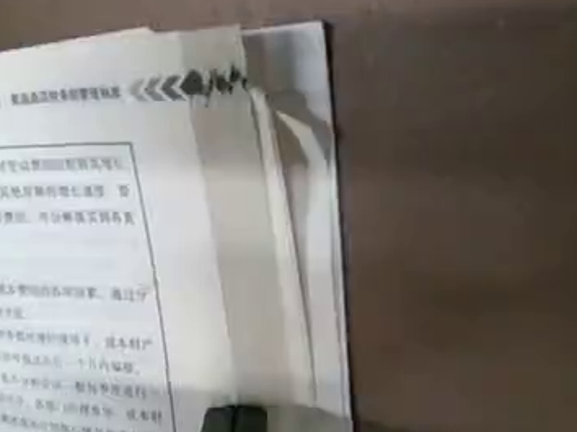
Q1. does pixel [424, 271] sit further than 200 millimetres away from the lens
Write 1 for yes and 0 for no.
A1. 0

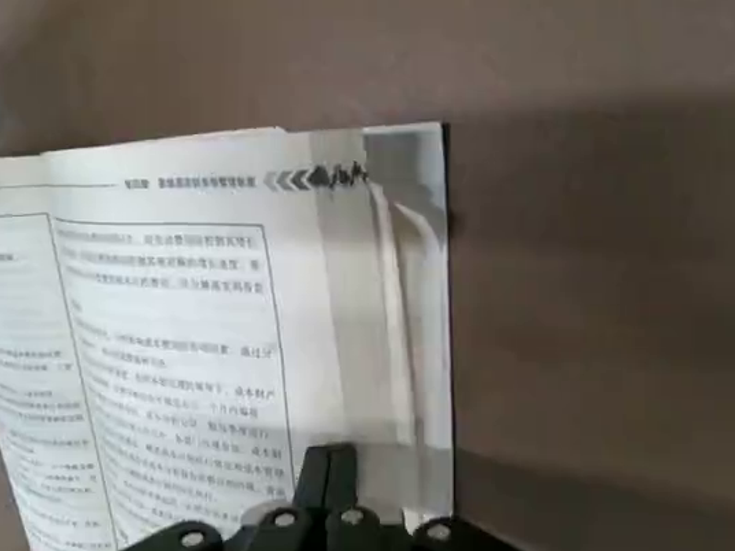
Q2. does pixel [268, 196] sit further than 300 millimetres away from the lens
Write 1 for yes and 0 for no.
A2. 0

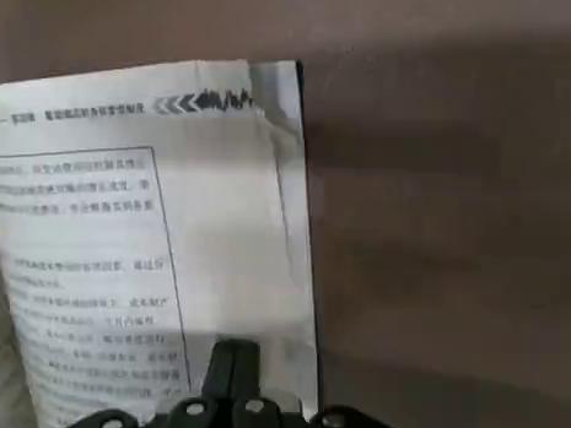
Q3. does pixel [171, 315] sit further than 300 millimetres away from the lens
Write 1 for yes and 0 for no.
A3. 0

